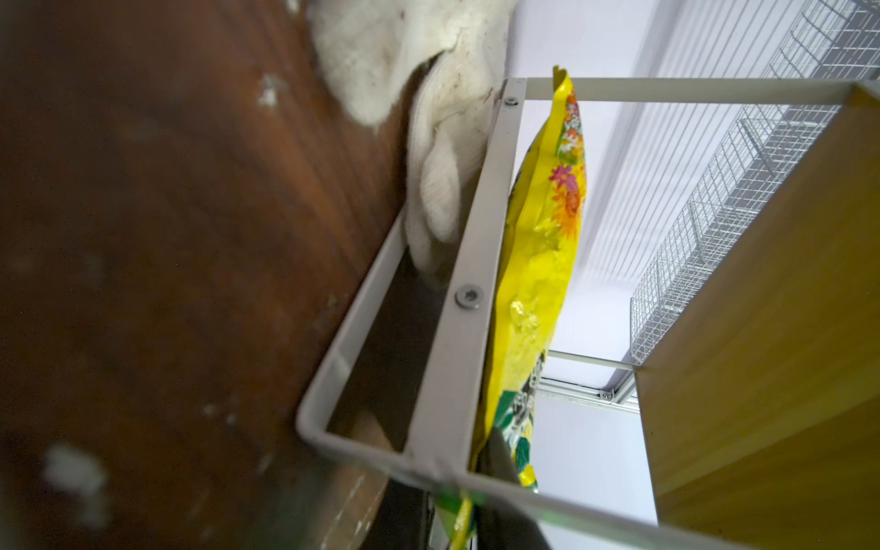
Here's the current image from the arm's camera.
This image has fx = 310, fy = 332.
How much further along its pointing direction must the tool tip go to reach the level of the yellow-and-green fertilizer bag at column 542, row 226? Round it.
Still 3 centimeters.

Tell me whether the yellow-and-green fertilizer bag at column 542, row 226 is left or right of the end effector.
Right, I think.

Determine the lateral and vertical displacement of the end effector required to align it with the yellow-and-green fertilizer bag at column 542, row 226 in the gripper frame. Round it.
Go 3 centimeters right and 6 centimeters up.

